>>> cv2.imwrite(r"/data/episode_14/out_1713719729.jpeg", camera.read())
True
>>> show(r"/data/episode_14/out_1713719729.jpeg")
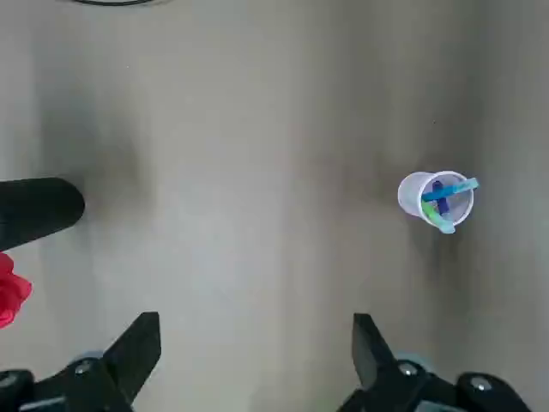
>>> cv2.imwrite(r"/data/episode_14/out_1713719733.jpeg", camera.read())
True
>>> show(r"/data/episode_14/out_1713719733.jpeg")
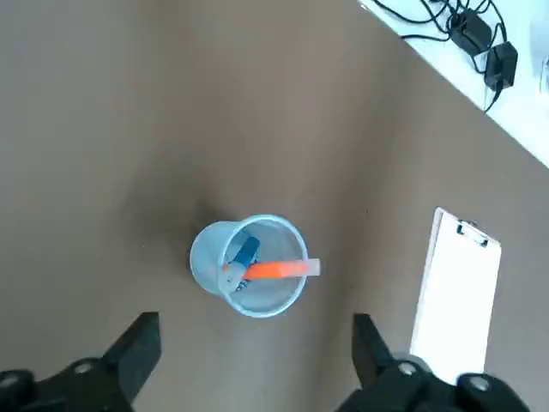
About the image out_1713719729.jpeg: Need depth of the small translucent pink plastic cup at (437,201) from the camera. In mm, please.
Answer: Looking through the camera, the small translucent pink plastic cup at (437,201) is about 578 millimetres away.
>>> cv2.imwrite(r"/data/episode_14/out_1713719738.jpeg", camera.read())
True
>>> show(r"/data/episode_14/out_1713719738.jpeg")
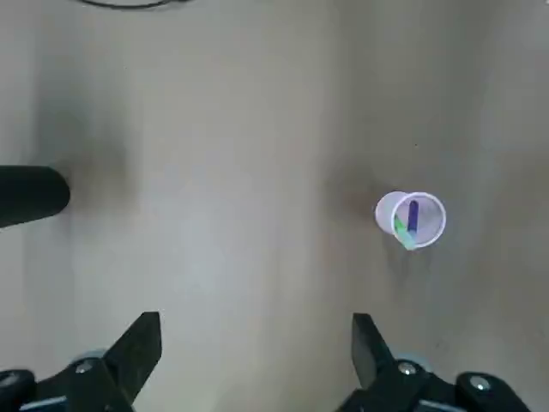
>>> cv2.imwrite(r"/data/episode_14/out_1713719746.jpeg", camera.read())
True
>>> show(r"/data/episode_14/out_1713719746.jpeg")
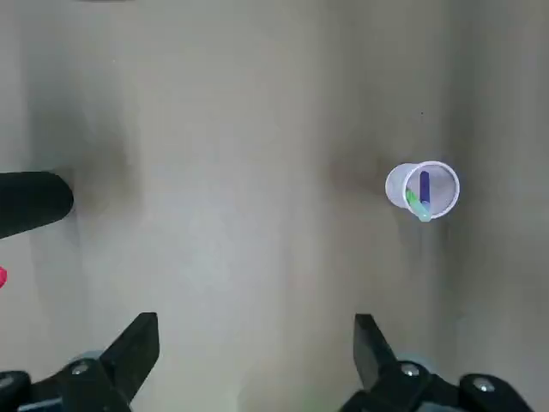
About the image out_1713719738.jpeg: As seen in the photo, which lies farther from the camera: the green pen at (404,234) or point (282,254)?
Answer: Checking the green pen at (404,234) against point (282,254), the farther from the camera turns out to be point (282,254).
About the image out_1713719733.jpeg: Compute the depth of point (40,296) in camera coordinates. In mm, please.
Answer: Measured from the camera, point (40,296) is 288 millimetres away.
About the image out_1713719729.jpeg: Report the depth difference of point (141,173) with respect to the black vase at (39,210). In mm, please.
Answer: The offset in depth of point (141,173) relative to the black vase at (39,210) is 124 millimetres.
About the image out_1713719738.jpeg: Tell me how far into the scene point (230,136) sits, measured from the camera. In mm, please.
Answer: The distance from the camera to point (230,136) comes out to 613 millimetres.
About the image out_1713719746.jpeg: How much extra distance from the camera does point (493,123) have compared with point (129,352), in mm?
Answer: The front-to-back separation from point (129,352) back to point (493,123) is 483 millimetres.
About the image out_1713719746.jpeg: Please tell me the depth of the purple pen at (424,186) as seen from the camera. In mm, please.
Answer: The depth of the purple pen at (424,186) is 591 millimetres.
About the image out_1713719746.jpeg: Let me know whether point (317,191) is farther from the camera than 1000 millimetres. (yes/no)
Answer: No.
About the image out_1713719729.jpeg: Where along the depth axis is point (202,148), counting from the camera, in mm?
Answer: The distance between the lens and point (202,148) is 596 millimetres.
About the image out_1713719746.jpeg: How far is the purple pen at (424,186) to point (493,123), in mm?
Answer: The real-world distance between the purple pen at (424,186) and point (493,123) is approximately 174 millimetres.
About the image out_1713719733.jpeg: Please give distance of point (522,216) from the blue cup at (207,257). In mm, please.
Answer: A string stretched from point (522,216) to the blue cup at (207,257) would measure 758 millimetres.
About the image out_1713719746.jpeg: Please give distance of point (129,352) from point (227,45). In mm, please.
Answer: Measured point to point, point (129,352) and point (227,45) are 572 millimetres apart.
